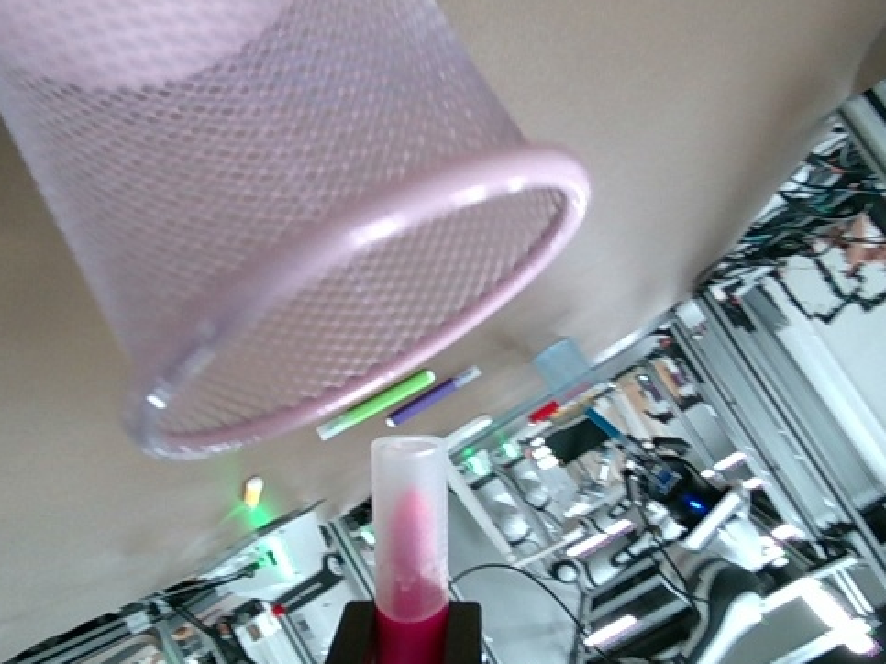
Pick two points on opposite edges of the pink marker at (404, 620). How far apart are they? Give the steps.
Actual size ≈ 1.3 cm
Edges: (378, 620), (444, 620)
Size in pixels = 444 - 378 = 66 px
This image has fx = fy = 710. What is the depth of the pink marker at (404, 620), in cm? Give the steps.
Depth = focal length × actual size / size in pixels = 710 × 1.3 / 66 = 14.0 cm
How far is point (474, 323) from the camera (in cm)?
16.1
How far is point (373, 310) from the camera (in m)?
0.17
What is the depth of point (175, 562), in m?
1.10
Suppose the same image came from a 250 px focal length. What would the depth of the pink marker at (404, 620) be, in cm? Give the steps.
Depth = focal length × actual size / size in pixels = 250 × 1.3 / 66 = 4.9 cm
